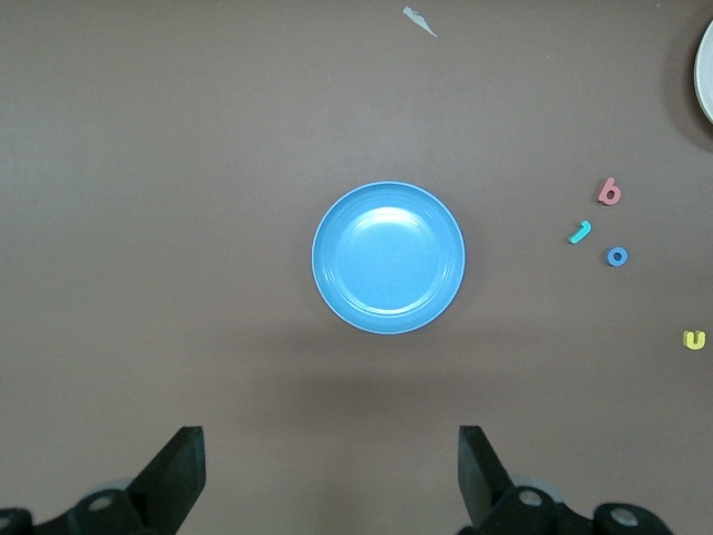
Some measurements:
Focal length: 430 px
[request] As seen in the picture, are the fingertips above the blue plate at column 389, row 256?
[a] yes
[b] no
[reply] b
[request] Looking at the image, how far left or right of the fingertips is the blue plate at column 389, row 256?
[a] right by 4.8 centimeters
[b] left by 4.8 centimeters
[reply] a
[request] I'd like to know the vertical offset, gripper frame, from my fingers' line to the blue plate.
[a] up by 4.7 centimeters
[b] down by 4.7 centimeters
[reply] a
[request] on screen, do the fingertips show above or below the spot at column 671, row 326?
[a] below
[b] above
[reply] a
